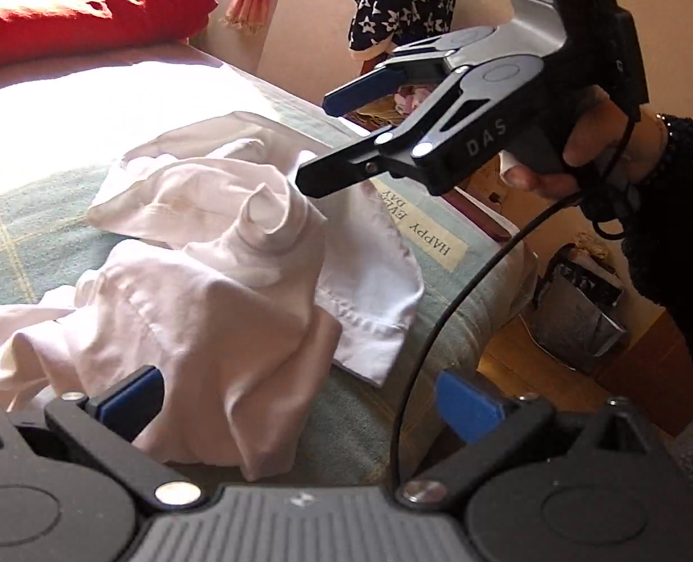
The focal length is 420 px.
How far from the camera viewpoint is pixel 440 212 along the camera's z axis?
1.859ft

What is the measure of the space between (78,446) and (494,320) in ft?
1.504

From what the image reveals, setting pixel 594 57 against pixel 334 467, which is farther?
pixel 334 467

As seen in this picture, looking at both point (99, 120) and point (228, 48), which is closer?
point (99, 120)

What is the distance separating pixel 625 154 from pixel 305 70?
182.3 centimetres

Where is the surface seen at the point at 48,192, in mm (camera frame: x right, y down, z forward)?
(-264, -79, 301)

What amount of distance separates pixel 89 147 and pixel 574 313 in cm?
144.9

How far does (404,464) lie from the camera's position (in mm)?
269

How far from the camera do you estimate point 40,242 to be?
0.258m

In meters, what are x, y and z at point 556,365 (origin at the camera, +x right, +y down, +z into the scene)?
(0.777, 0.310, 1.385)

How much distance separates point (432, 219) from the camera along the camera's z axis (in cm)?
53.9

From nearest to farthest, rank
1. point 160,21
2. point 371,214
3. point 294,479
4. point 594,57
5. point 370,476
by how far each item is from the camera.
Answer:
1. point 594,57
2. point 294,479
3. point 370,476
4. point 371,214
5. point 160,21

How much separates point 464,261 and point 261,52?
6.031ft

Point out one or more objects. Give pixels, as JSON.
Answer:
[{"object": "cable", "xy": [429, 344]}]

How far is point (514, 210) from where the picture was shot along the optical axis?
1.515 metres

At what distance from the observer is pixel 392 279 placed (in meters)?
0.339

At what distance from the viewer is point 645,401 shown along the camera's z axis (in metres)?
1.289

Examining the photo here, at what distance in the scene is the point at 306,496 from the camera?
6.1 cm
